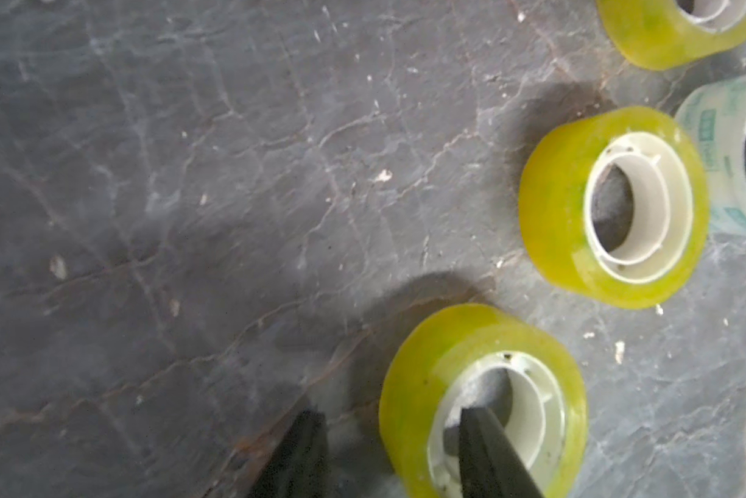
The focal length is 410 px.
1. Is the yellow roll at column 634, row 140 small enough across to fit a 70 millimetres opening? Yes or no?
Yes
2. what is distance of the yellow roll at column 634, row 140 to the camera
106 millimetres
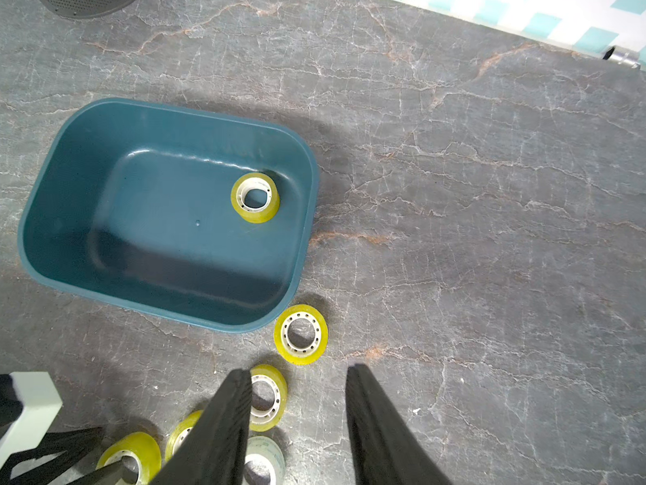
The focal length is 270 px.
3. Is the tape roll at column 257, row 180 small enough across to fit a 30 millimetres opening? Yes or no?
No
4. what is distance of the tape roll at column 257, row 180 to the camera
278 millimetres
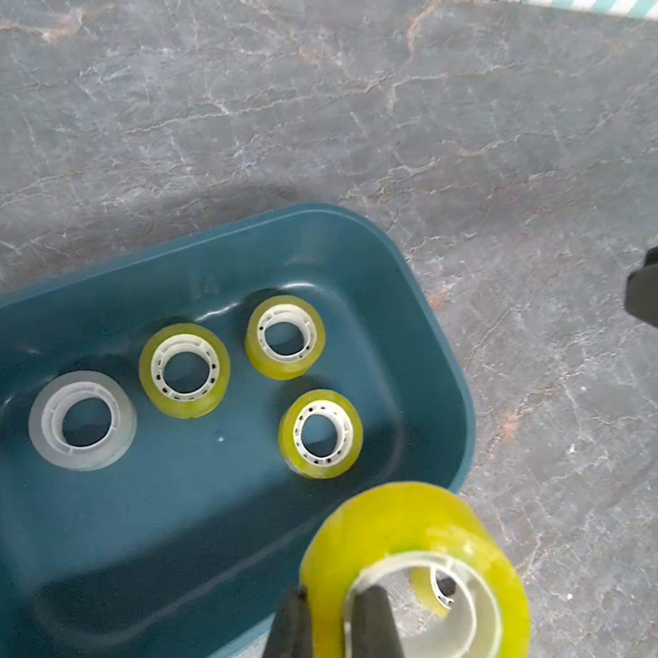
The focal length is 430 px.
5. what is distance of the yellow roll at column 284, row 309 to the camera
265 millimetres
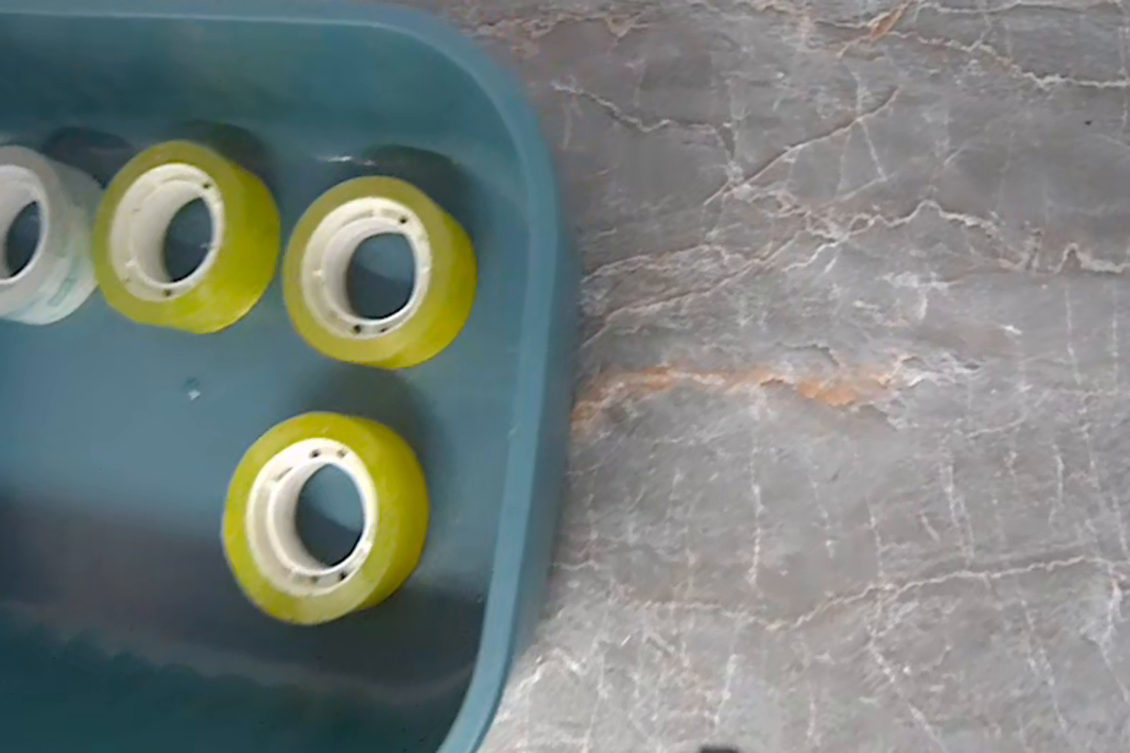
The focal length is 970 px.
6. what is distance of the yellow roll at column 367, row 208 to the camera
258 millimetres
